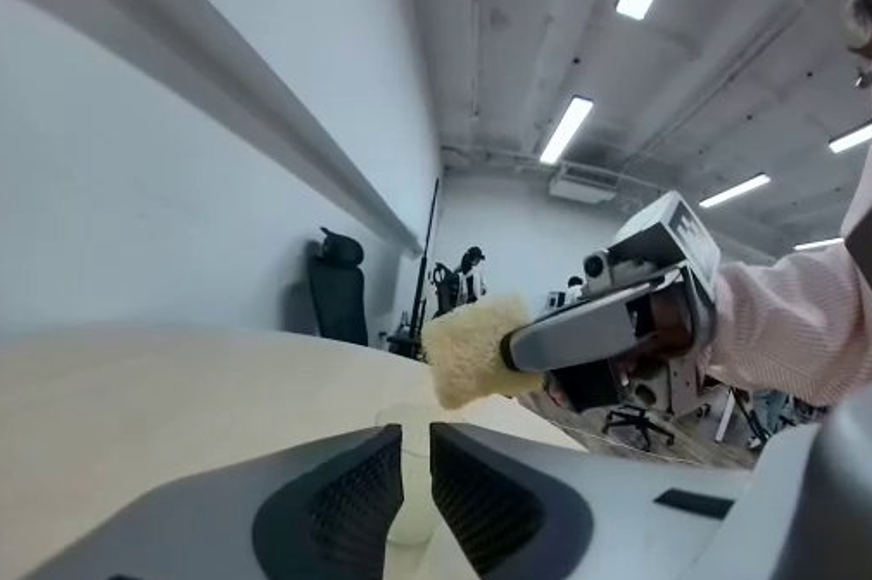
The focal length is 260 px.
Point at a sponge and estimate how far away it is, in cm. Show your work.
Position in the image: (460, 340)
Edge pixels: (470, 305), (491, 394)
Size in pixels = √((491 − 470)² + (394 − 305)²) = 91 px
Physical size ≈ 5.4 cm
Distance = focal length × physical size / size in pixels = 260 × 5.4 / 91 = 15.4 cm
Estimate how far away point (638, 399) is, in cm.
14.6
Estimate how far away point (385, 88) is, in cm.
130.8
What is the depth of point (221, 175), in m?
0.641
